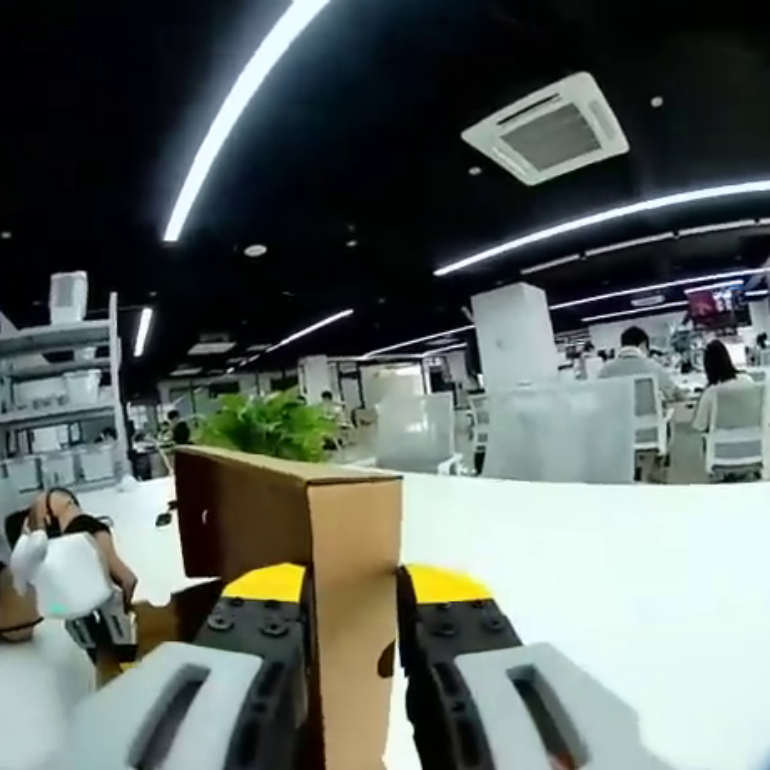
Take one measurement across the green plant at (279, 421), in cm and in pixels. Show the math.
Real span ≈ 27.6 cm
Opposite edges: (218, 412), (335, 431)
Span in the image = √((335 - 218)² + (431 - 412)²) = 119 px
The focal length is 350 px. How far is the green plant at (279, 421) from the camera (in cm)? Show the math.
Depth = focal length · real span / span in the image = 350 · 27.6 / 119 = 81.2 cm
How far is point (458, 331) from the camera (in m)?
4.911
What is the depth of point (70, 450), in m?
1.831
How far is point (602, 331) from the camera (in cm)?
418.4
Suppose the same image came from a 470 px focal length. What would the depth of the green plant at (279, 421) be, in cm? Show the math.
Depth = focal length · real span / span in the image = 470 · 27.6 / 119 = 109.0 cm
